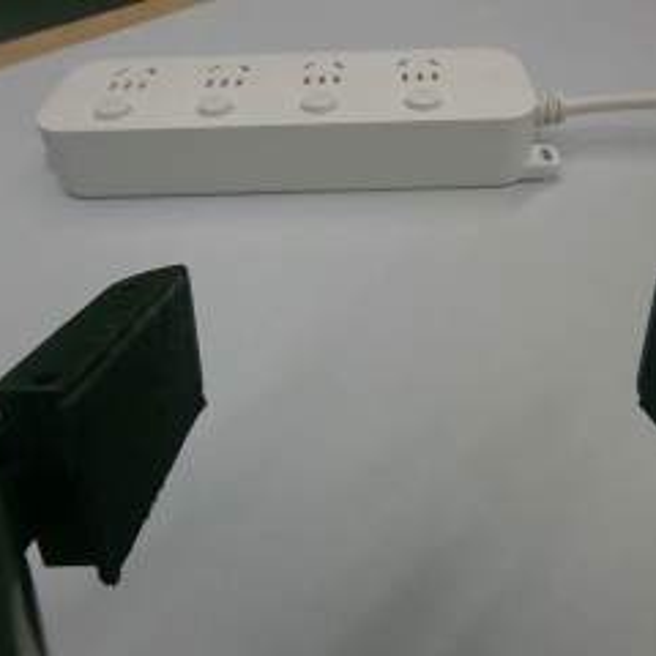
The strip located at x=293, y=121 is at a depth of 9.2 in.
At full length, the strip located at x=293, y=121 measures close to 7.7 in.
